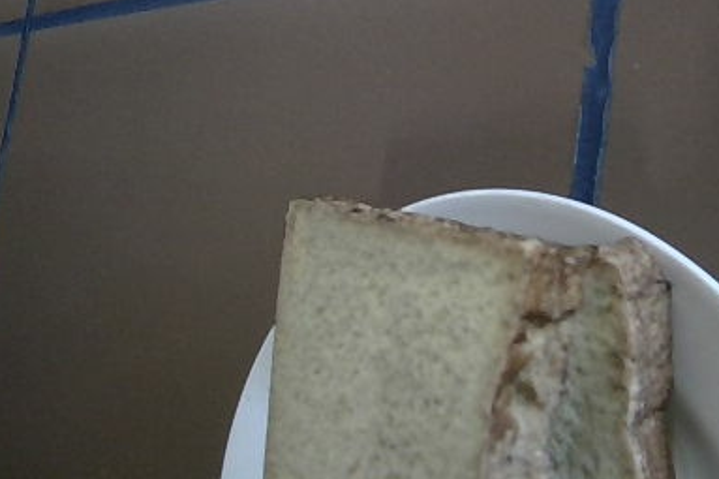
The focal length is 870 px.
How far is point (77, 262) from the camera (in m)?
0.437
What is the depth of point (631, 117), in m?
0.246
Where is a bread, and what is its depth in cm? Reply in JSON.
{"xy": [466, 372], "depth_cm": 16.1}
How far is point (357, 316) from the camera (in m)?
0.191
